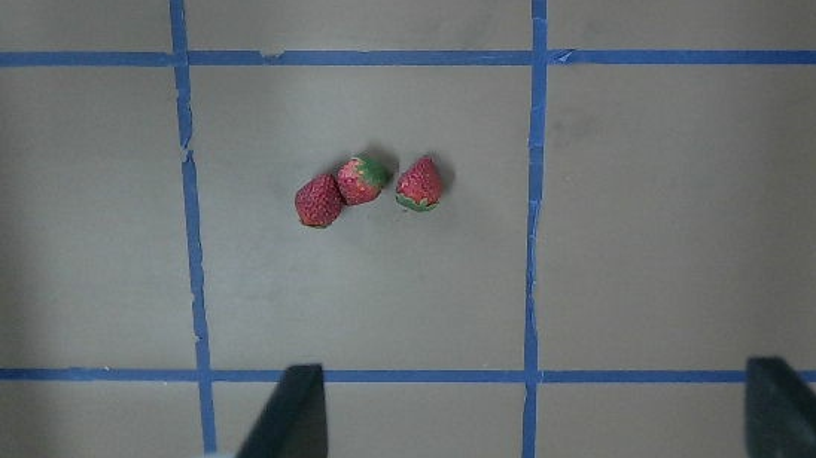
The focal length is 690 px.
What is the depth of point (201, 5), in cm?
46.3
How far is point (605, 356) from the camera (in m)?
0.511
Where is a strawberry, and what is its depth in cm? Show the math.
Position in the image: (419, 186)
Edge pixels: (419, 159), (419, 210)
Size in pixels = 210 - 159 = 51 px
Physical size ≈ 3.5 cm
Distance = focal length × physical size / size in pixels = 690 × 3.5 / 51 = 47.4 cm
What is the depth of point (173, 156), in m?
0.481
